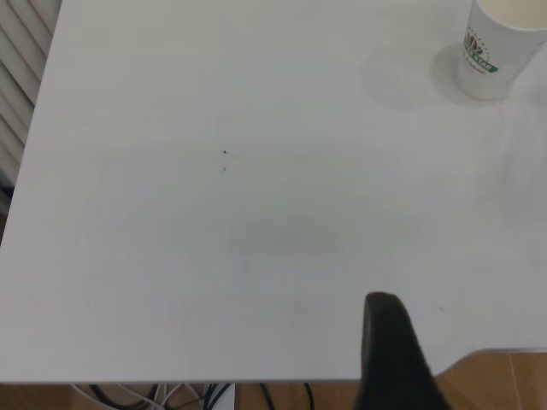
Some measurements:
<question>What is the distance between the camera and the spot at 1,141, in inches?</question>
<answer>43.1 inches.</answer>
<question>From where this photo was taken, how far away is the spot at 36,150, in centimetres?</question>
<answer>56.6 centimetres.</answer>
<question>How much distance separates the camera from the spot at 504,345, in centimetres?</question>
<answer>45.3 centimetres.</answer>
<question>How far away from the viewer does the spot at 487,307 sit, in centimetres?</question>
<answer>46.9 centimetres.</answer>
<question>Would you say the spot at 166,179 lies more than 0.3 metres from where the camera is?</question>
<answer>Yes.</answer>
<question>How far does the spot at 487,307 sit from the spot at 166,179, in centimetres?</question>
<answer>33.2 centimetres.</answer>
